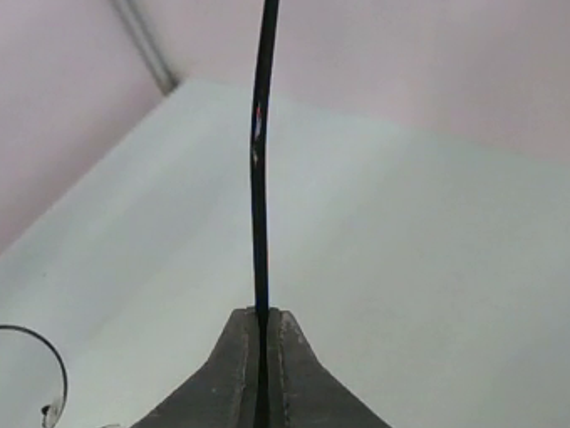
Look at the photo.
| closest to lens, point <408, 89> or point <56, 165> | Point <408, 89> |
| estimated depth of point <208, 311> | 67.4 centimeters |
| point <15, 299> depth value | 79.3 centimeters |
